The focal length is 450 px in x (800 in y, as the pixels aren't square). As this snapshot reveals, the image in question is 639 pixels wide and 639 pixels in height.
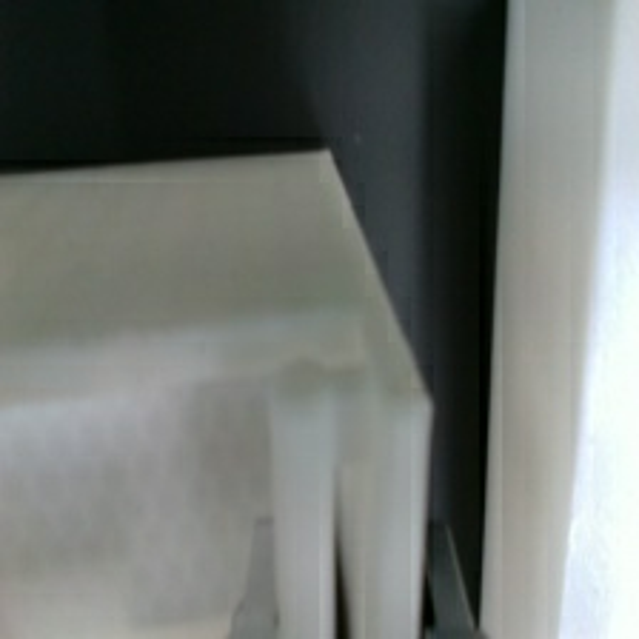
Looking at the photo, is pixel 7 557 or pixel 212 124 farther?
pixel 7 557

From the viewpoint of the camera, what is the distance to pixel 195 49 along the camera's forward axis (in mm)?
85

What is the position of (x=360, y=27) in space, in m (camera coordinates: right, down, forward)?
(0.007, -0.032, 0.089)

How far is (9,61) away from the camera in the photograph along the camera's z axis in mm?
81

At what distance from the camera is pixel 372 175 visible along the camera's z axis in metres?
0.096

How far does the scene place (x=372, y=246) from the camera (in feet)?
0.325

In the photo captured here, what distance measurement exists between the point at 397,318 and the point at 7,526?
3.83 inches

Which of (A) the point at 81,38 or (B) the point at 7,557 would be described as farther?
(B) the point at 7,557

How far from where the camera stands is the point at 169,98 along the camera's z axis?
0.284 ft

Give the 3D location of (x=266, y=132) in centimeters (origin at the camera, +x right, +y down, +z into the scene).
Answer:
(-1.2, -2.1, 9.1)

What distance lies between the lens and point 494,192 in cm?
10.1

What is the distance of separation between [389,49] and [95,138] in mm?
58

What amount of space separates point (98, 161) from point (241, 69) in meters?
0.030

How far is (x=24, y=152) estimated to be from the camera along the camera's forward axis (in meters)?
0.085

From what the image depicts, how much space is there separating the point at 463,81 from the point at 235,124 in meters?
0.047

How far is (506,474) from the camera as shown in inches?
4.38

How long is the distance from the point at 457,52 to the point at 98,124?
0.233ft

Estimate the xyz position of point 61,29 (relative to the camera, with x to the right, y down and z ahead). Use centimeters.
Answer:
(-4.7, -2.9, 8.1)

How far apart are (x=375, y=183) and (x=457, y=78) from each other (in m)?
0.021

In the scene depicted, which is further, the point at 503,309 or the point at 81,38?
the point at 503,309

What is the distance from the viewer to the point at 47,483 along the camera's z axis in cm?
10.7
